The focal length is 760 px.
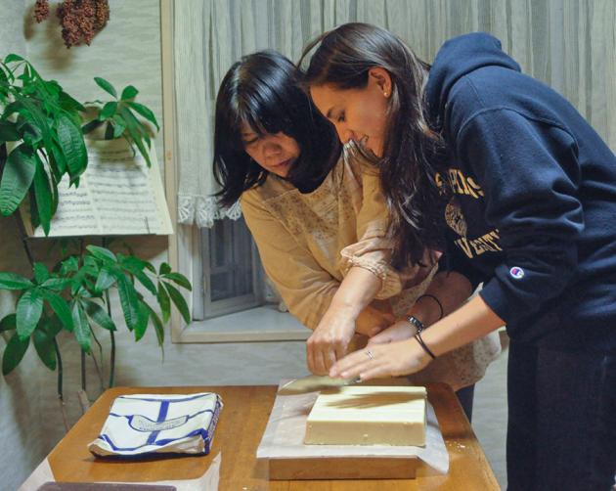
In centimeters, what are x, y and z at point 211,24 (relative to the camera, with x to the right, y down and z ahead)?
(-34, -78, 268)

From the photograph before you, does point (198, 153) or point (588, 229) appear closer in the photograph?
point (588, 229)

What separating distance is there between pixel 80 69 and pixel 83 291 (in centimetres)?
83

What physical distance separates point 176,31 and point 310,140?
1.30 m

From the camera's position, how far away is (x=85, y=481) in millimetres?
1121

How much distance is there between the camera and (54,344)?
243 cm

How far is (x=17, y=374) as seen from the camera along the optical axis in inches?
102

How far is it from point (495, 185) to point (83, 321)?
1627mm

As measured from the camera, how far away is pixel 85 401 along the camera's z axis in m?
2.61

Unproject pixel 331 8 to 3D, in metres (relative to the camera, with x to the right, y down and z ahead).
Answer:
(0.08, -0.83, 2.64)

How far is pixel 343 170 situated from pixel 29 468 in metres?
1.76

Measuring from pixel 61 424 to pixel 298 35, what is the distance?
166 cm

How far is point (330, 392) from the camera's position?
1.32 m

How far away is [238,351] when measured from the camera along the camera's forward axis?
2762 mm

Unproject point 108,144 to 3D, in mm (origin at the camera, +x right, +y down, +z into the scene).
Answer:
(-704, -356, 2658)

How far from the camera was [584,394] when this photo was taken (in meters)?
1.16

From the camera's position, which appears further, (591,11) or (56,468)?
(591,11)

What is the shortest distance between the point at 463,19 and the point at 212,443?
1.93 meters

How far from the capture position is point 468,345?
1.64m

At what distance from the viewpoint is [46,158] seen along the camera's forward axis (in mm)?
2299

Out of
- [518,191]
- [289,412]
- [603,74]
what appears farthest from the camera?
[603,74]

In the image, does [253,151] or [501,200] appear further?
[253,151]

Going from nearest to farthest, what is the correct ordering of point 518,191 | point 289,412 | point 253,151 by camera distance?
point 518,191, point 289,412, point 253,151
